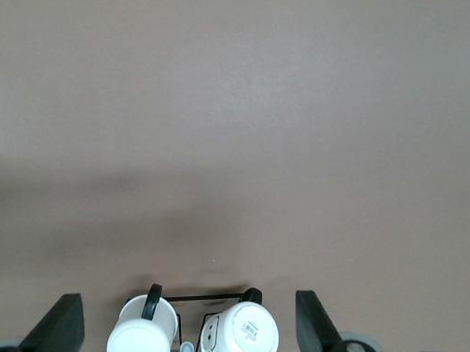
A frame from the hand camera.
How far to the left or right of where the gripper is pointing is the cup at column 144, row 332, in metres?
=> left: 0.081 m
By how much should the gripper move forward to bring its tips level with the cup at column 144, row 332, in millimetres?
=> 303 mm
